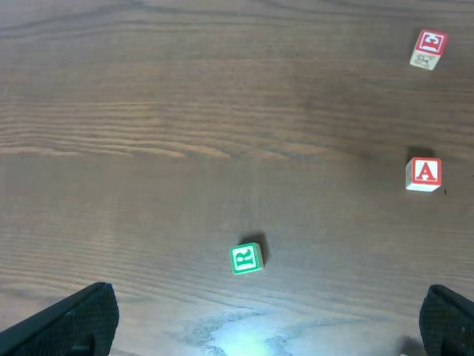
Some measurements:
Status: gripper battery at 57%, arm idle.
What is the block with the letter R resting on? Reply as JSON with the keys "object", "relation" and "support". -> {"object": "block with the letter R", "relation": "on", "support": "wooden surface"}
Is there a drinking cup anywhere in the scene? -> No, there is no drinking cup in view.
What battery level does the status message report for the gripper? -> The gripper battery is at 57%.
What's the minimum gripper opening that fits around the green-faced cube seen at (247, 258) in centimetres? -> Roughly 3.5cm.
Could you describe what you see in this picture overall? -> The camera looks down at a dark brown wooden surface with visible grain, where a few small letter blocks are spread out. Dark gripper fingers poke in at the bottom left and bottom right corners, and a bright patch of light reflects off the wood near the bottom.
